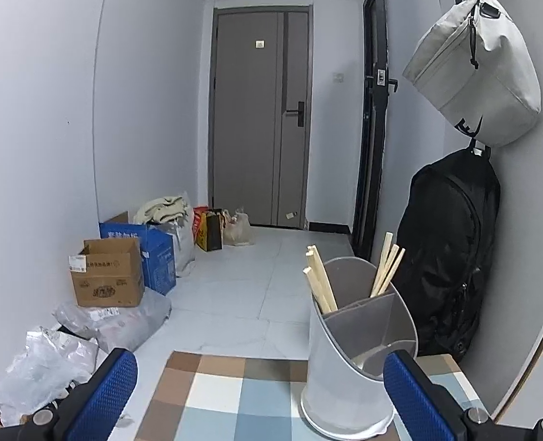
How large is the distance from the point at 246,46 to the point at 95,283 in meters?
2.25

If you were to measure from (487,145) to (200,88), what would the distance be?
2.40m

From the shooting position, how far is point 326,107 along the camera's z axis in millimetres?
2340

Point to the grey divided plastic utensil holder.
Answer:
[349,352]

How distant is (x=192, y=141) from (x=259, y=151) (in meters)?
0.57

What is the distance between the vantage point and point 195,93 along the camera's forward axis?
2312mm

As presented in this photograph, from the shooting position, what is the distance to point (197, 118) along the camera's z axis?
95.47 inches

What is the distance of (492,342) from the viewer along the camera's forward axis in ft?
1.32

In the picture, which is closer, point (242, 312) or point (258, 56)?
point (242, 312)

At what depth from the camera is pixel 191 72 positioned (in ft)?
7.08

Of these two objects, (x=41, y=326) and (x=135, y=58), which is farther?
(x=135, y=58)

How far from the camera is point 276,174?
2.54 meters

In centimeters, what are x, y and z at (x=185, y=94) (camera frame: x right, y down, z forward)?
(-64.4, -100.2, 212.8)

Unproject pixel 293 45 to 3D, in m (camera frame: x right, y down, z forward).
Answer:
(0.199, -1.510, 2.246)

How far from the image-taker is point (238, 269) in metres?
1.72

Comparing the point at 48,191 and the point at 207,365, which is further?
the point at 48,191

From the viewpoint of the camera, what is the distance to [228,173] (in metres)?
2.59

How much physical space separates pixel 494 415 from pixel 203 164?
254.8 centimetres
